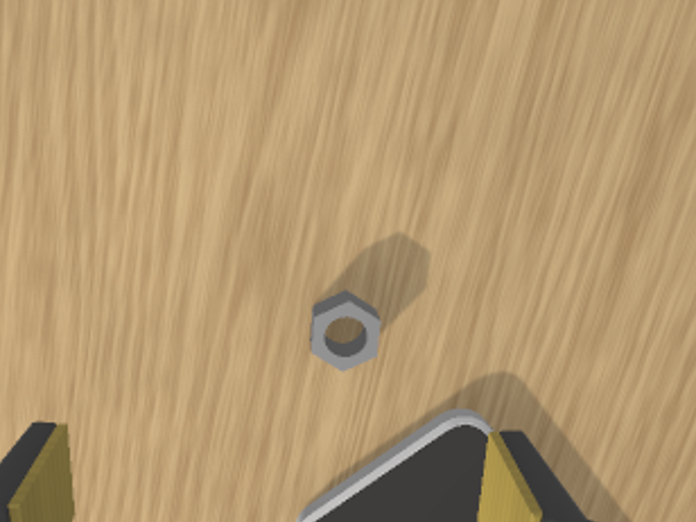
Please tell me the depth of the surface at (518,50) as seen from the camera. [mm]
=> 184
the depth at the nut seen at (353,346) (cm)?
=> 19.9
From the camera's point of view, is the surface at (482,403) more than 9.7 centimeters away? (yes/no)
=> yes
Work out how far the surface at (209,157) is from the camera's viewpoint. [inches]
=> 7.2
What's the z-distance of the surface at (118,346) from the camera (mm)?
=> 197
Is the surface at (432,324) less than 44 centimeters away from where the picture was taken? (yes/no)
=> yes
